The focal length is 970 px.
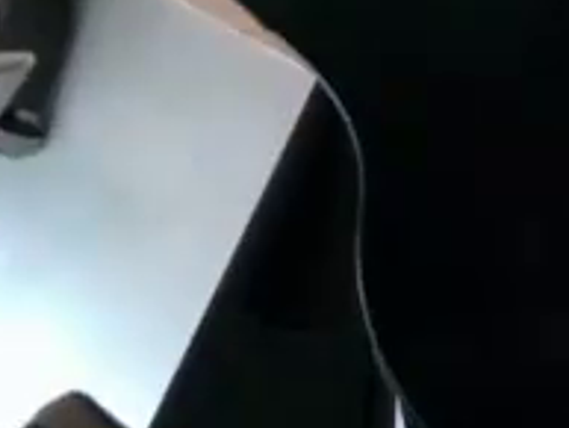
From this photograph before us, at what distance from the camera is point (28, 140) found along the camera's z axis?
7.854 ft

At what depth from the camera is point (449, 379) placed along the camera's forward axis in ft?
0.202

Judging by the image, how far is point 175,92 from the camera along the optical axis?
2.124 metres

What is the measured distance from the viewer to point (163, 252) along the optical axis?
6.633 feet

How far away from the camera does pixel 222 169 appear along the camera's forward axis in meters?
1.943

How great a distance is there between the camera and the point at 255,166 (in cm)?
187.3

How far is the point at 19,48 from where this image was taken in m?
2.344
